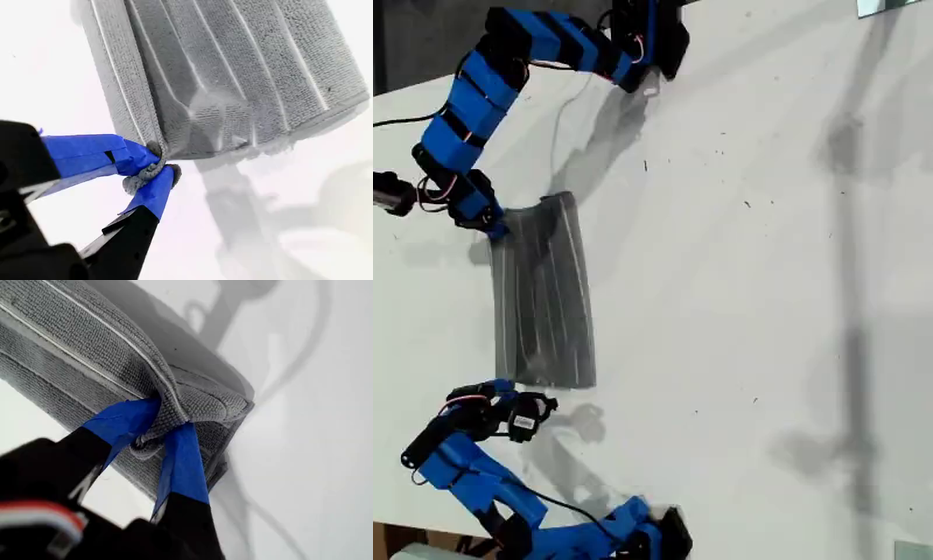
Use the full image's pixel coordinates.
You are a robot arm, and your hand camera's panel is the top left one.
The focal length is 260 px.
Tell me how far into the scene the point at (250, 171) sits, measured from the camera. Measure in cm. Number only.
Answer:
21.5
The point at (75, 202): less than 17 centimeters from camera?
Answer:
No.
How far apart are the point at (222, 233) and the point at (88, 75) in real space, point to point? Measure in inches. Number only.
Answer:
9.2
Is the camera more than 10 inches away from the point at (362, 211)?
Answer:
No.
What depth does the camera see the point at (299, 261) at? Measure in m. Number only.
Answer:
0.202
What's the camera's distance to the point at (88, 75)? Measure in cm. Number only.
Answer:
31.6
